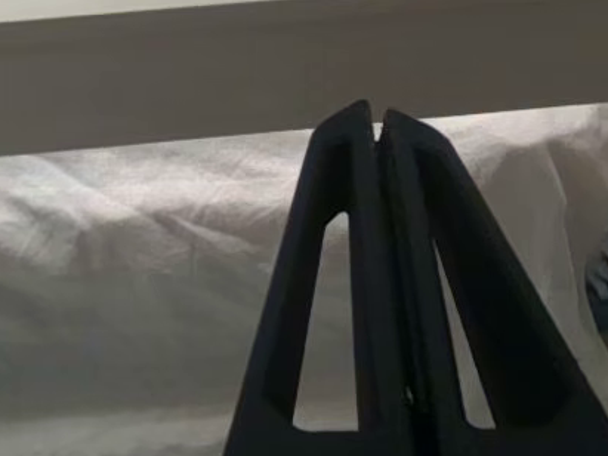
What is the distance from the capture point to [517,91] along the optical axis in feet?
1.808

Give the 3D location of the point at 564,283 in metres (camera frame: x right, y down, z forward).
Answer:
(0.225, 0.048, 0.840)

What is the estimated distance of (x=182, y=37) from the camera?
0.493 m

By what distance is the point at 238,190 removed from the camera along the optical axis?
2.673ft

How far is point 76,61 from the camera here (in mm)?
498

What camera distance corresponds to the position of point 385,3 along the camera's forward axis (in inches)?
19.31

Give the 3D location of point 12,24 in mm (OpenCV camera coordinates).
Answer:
(-147, -103, 476)

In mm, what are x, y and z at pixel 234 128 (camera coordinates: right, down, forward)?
(-41, -58, 552)

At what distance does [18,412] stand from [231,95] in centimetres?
47.3

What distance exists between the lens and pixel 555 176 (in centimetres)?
79.9

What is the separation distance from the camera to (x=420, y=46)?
0.515 metres

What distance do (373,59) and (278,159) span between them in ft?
1.017

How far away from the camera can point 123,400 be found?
34.58 inches

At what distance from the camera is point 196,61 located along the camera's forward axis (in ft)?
1.659
